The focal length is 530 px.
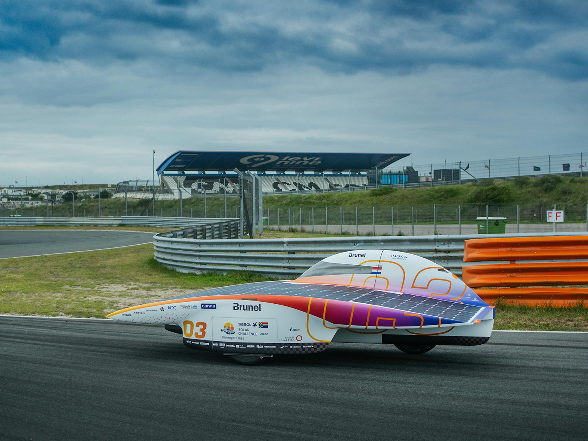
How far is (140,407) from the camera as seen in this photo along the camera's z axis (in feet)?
13.8

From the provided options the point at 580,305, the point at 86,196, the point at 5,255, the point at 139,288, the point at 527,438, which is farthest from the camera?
the point at 86,196

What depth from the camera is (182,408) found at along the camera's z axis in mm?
4152

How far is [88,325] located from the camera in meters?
7.90

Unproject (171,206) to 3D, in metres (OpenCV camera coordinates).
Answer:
(-12.21, -1.40, 53.75)

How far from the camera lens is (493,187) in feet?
143

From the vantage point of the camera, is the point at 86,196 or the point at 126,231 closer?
the point at 126,231

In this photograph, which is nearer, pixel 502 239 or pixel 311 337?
pixel 311 337

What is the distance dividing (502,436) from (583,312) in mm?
5224

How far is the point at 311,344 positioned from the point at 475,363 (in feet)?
5.44

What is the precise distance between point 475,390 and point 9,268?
15723mm

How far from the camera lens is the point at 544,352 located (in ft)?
18.0

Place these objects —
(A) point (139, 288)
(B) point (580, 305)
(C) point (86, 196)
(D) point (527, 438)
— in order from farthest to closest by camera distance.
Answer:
1. (C) point (86, 196)
2. (A) point (139, 288)
3. (B) point (580, 305)
4. (D) point (527, 438)

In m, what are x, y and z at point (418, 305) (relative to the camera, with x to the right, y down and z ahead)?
(1.25, 0.86, 5.24)

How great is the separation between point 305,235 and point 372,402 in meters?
21.8

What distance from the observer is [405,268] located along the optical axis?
5.83 metres

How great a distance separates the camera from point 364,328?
16.7 ft

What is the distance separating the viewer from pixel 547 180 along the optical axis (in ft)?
137

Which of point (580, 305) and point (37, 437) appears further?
point (580, 305)

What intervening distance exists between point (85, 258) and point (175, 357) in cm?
1497

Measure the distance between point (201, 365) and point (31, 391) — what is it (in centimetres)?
150

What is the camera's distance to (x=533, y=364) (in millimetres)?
5029

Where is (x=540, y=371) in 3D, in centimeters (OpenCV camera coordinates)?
(230, 142, 478)
